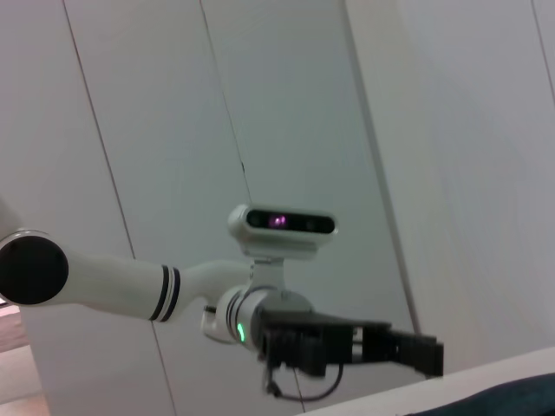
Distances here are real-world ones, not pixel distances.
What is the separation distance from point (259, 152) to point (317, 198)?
0.588 feet

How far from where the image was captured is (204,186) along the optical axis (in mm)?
1267

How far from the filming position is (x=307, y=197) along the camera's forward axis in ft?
4.18

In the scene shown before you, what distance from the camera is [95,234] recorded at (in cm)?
127.6

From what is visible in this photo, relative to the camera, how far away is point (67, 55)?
48.40 inches

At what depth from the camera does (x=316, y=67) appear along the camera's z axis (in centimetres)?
123.9

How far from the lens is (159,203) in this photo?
1.27 m

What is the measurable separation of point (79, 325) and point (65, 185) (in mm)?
344

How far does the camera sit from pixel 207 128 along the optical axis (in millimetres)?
1253

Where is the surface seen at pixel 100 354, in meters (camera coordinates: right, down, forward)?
(-0.449, 0.355, 1.300)

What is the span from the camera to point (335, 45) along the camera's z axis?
4.049 ft

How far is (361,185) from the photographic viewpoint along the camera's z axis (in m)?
1.27

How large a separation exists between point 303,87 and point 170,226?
1.514ft

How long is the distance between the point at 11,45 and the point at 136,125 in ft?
1.09

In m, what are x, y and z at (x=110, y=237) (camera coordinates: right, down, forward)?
(-0.418, 0.067, 1.277)

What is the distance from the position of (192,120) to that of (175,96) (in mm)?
69

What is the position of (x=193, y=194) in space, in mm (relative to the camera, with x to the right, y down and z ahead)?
(-216, -36, 1269)

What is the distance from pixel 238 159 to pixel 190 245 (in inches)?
9.54
